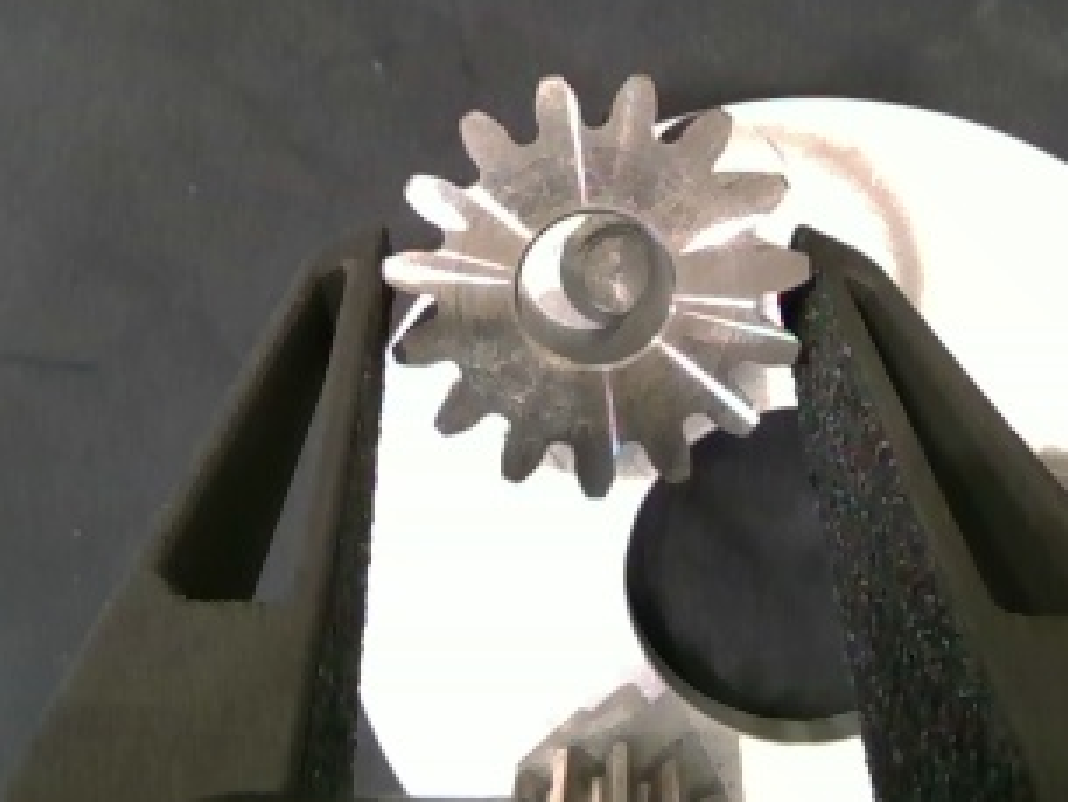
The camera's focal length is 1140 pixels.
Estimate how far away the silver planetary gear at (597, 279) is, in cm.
11.2
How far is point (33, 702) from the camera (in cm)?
18.7
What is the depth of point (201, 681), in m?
0.07
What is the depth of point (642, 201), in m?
0.11
